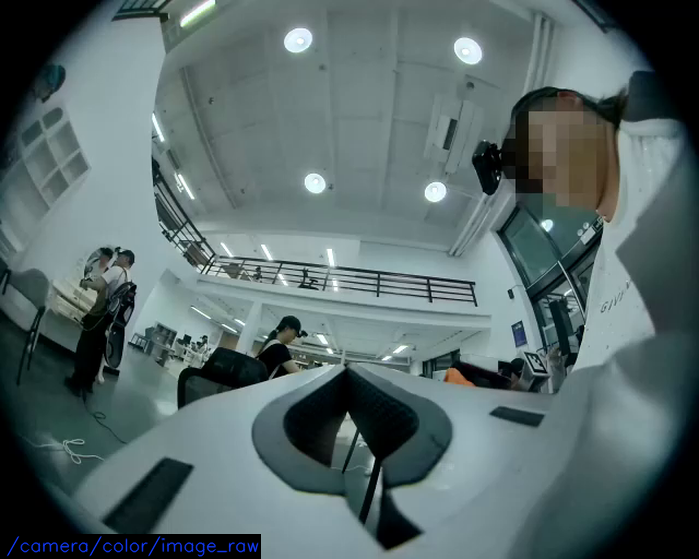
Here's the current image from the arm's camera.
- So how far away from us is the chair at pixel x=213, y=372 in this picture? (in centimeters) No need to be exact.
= 59
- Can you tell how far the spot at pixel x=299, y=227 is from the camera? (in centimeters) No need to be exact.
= 490
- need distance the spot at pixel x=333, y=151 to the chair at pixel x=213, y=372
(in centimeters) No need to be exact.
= 509
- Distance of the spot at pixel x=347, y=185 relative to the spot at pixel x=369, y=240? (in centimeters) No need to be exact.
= 186
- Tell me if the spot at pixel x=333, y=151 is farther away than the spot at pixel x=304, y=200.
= no
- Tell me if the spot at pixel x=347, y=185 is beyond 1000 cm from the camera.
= no
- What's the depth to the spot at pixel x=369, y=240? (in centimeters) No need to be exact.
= 482
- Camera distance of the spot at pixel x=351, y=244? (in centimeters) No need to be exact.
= 602
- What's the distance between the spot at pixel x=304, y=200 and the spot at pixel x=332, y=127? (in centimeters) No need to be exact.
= 249
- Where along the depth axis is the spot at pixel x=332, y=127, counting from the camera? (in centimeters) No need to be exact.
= 329
